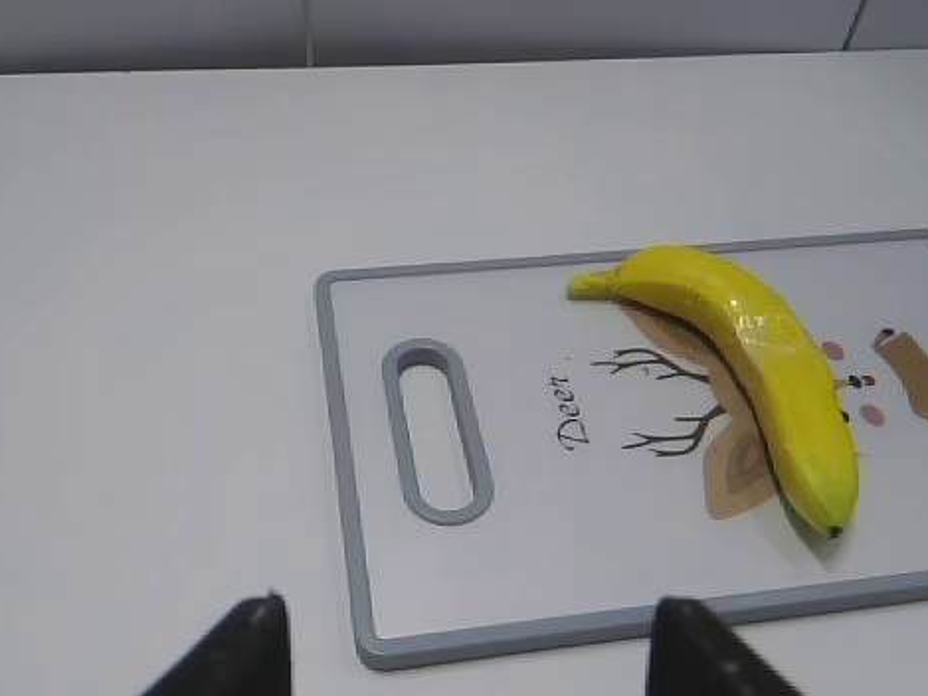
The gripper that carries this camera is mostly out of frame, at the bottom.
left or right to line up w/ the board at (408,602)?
left
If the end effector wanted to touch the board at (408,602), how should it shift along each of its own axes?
Left 0.021 metres, down 0.135 metres and forward 0.238 metres.
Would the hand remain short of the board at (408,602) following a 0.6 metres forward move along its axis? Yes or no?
No.
